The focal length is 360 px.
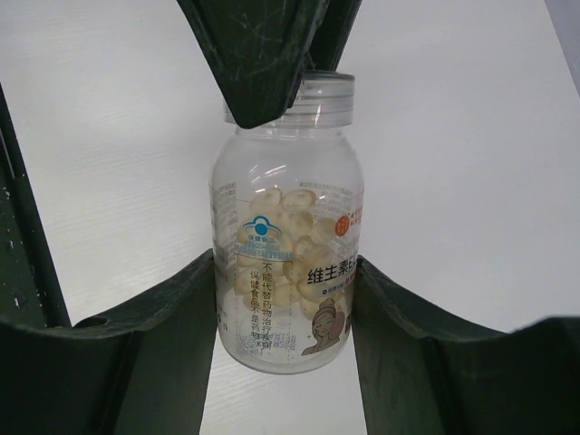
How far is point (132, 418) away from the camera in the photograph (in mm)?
72

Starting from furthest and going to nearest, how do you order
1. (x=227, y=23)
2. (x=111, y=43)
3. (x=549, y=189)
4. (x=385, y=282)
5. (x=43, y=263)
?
(x=549, y=189)
(x=111, y=43)
(x=43, y=263)
(x=385, y=282)
(x=227, y=23)

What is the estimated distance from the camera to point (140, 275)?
35.3 centimetres

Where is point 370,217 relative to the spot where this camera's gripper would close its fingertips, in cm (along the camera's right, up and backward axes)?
(9.4, 1.7, -26.3)

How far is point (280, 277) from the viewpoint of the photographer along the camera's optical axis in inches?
4.08

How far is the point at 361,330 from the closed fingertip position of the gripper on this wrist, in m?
0.05

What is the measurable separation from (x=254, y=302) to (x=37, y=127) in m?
0.36

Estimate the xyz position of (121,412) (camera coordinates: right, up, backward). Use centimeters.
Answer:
(-3.3, -3.8, -6.8)

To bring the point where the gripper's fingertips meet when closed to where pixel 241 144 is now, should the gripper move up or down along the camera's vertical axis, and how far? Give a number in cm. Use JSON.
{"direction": "up", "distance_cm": 3.8}

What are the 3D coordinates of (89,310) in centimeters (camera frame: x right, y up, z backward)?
(-19.5, -9.0, -34.0)

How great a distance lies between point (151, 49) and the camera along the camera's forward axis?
1.245ft

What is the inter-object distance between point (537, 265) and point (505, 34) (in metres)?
0.32

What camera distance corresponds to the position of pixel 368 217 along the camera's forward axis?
0.41m

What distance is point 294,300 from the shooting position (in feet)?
0.35

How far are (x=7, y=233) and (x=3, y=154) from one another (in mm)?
77

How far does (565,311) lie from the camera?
45.7 cm

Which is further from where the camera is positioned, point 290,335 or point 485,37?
point 485,37

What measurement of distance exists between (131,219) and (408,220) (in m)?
0.31

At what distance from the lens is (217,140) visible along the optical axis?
38.4 cm

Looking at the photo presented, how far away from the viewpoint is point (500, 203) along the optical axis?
17.84 inches

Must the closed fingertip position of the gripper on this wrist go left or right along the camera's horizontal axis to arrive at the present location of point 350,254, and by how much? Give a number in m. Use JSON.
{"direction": "right", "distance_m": 0.022}

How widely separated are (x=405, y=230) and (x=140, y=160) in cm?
30.6

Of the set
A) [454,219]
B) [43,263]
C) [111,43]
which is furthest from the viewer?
[454,219]

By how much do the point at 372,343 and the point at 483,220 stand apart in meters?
0.41

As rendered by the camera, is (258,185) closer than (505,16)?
Yes

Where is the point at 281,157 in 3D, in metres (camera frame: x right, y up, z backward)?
(-0.003, 0.016, -0.097)

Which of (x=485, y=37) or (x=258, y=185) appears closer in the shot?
(x=258, y=185)
